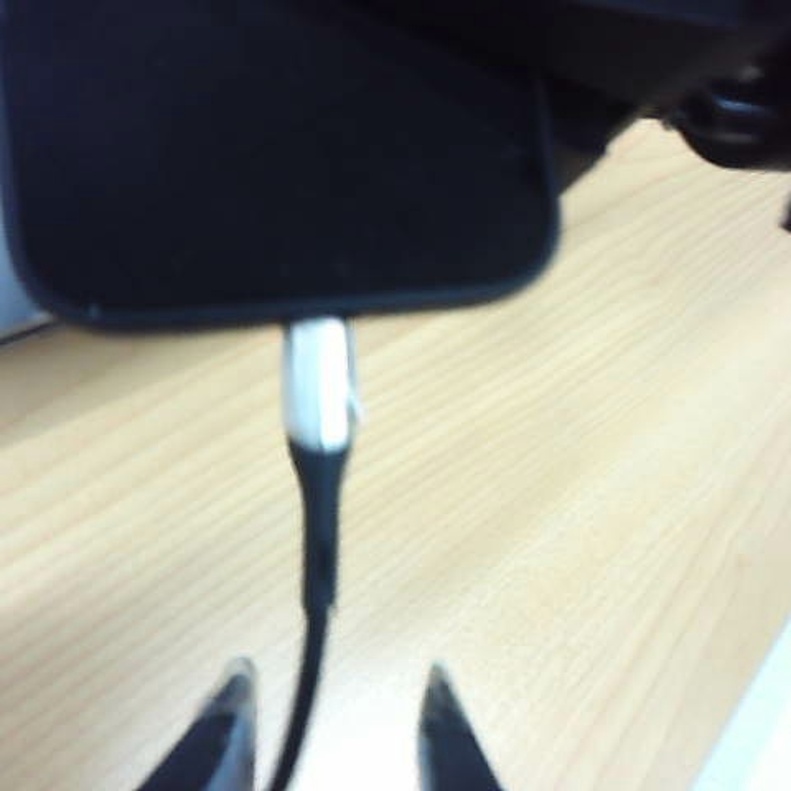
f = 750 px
**Relative to the hand, does the phone near 272,149 fall on the left or right?**
left

**What is the vertical displacement of the phone near 272,149 from the gripper axis in the gripper frame? In millimetres, please.**
up 58

**Tell me the along-axis distance from the gripper's tips to the phone near 272,149. In millimetres, please.**
49

